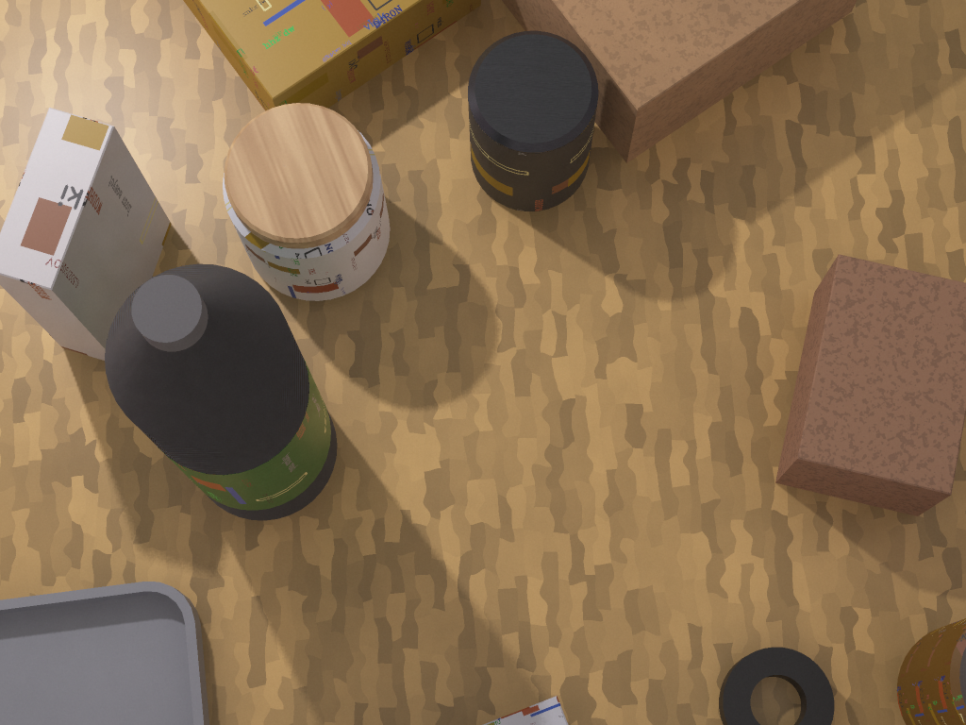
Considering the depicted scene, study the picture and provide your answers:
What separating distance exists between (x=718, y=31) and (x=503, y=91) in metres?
0.135

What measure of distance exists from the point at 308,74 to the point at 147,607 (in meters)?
0.329

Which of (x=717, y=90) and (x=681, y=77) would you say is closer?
(x=681, y=77)

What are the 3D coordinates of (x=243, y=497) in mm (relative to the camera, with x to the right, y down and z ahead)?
(-131, 73, 939)

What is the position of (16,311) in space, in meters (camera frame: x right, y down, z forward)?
(-0.286, -0.032, 1.056)

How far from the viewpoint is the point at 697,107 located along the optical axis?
1.064 metres

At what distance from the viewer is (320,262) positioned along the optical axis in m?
0.977

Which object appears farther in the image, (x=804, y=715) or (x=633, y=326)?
(x=633, y=326)

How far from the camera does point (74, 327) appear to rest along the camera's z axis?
969mm

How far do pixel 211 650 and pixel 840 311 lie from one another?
41.2 cm

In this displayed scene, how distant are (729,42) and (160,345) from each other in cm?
42.5

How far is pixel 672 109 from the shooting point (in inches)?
40.64

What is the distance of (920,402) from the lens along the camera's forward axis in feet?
3.134

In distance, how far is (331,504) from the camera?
3.364ft

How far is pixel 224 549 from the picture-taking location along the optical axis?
1.019 meters

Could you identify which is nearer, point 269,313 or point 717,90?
point 269,313

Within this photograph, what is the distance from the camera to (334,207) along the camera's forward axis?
3.121ft
